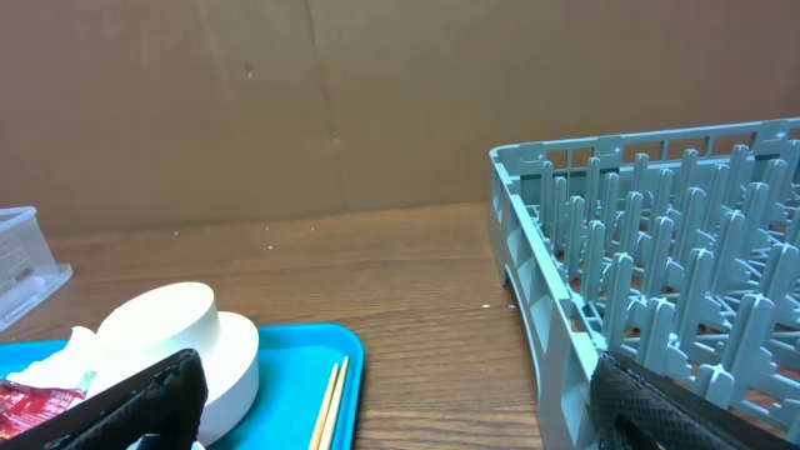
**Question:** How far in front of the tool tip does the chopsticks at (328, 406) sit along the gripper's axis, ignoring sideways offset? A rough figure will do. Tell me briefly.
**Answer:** 15 cm.

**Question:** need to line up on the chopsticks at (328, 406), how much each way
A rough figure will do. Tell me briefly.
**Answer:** 5 cm left and 19 cm down should do it.

